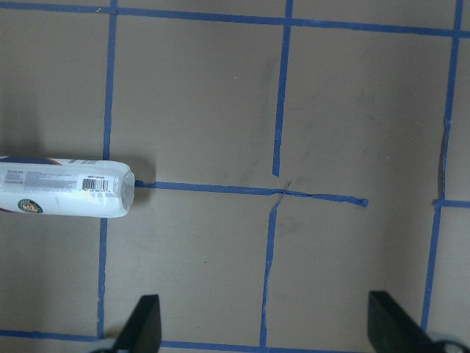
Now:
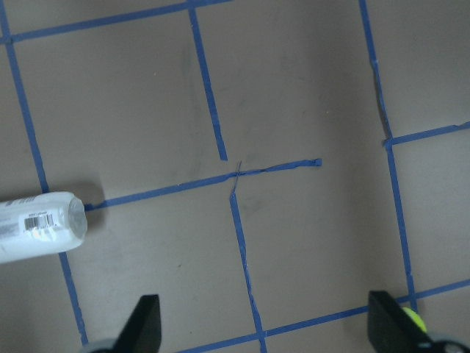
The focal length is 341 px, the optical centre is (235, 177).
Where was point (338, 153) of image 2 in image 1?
[386, 199]
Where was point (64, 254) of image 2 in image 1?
[106, 220]
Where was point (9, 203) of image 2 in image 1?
[72, 161]
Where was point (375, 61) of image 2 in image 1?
[449, 121]
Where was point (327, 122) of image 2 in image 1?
[384, 167]
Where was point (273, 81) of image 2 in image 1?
[344, 114]
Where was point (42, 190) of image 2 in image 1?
[103, 157]
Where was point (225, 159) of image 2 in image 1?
[277, 174]
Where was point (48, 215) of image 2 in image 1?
[104, 180]
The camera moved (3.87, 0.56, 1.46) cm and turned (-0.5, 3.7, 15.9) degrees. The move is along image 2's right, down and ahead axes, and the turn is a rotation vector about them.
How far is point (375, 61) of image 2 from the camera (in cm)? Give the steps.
In image 1: (449, 121)
Lens distortion: small
Corrected for the turn = (449, 121) rotated by (0.5, -3.7, -15.9) degrees = (397, 68)
Parallax in x = 397 - 375 = 22 px
Pixels from centre = 397 - 235 = 162 px
Depth = (focal length * move right - pixels from centre * move ahead) / parallax = (341 * 3.87 - 162 * 1.46) / 22 = (1319.67 - 236.52) / 22 = 1083.15 / 22 = 49.2 cm
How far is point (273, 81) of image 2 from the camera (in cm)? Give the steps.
In image 1: (344, 114)
Lens distortion: small
Corrected for the turn = (344, 114) rotated by (0.5, -3.7, -15.9) degrees = (299, 88)
Parallax in x = 299 - 273 = 26 px
Pixels from centre = 299 - 235 = 64 px
Depth = (focal length * move right - pixels from centre * move ahead) / parallax = (341 * 3.87 - 64 * 1.46) / 26 = (1319.67 - 93.44) / 26 = 1226.23 / 26 = 47.2 cm
